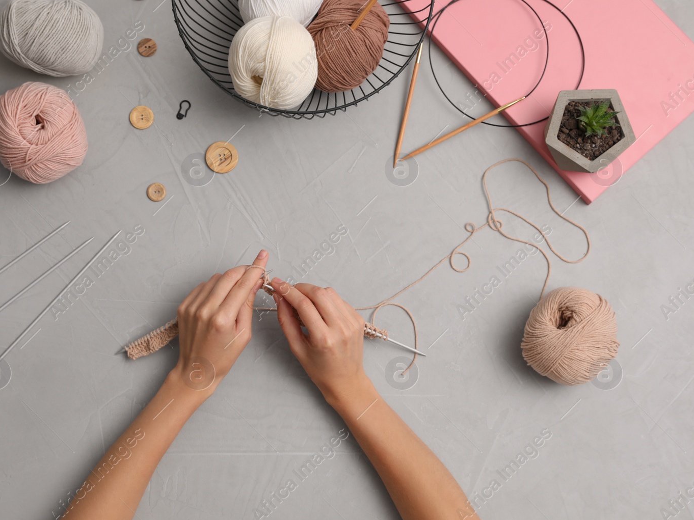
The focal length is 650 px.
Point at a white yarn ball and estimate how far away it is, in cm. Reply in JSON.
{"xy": [273, 62], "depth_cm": 59.4}
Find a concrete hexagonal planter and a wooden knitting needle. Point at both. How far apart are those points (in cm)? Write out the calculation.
Concrete hexagonal planter: pixel (569, 153), depth ≈ 66.0 cm
Wooden knitting needle: pixel (462, 129), depth ≈ 70.1 cm
Offset in the image plane ≈ 10.5 cm
Depth offset = 70.1 − 66.0 = 4.1 cm
Total distance = √(offset in the image plane² + depth offset²) = √(10.5² + 4.1²) = 11.3 cm
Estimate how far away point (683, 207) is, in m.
0.718
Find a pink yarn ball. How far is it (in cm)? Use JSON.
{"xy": [37, 132], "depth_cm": 62.8}
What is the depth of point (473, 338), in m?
0.694
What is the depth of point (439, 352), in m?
0.690
